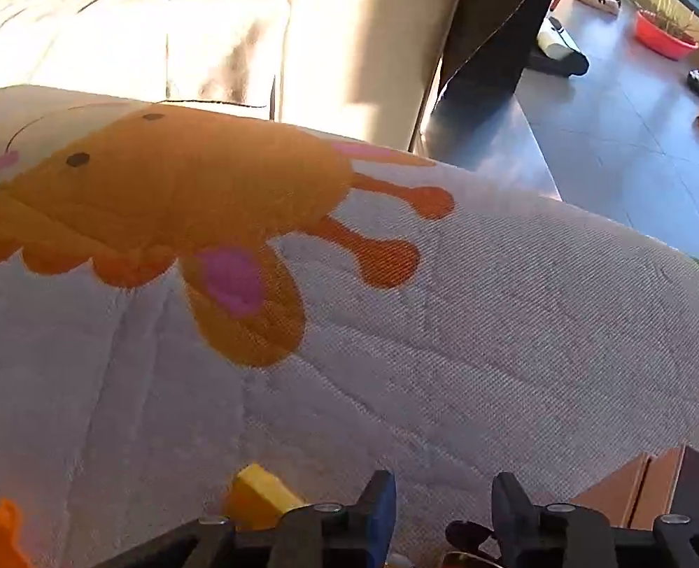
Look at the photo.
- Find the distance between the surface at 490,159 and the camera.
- 116.7 centimetres
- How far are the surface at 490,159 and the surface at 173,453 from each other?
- 112.7 centimetres
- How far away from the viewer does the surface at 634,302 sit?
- 22.8 centimetres
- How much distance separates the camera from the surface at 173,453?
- 16.7 centimetres
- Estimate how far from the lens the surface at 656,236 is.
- 113.4 centimetres
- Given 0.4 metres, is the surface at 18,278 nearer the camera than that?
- yes
